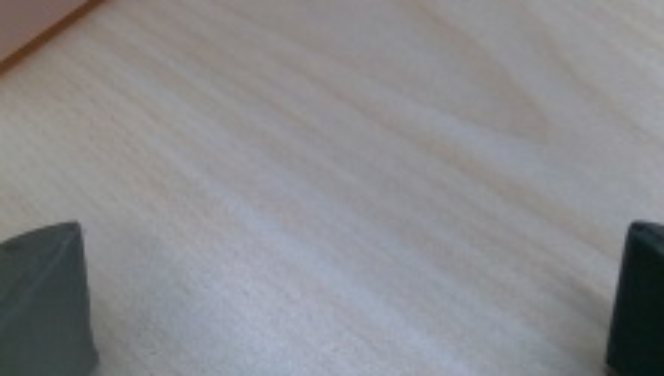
the depth at the surface at (178,212)? (in centimetres)
Answer: Estimated at 11.5 centimeters.
What's the as-the-crow-flies distance from the surface at (148,94) to the surface at (178,212)? (in centimetres)
Answer: 2.8 centimeters or so.
Checking: how far is the surface at (536,25) from my camera right now? (in centimetres)
Answer: 14.1 centimeters.
Calculate the distance from the surface at (536,25) to the surface at (449,148). (in centimetres)
Answer: It comes to 3.8 centimeters.
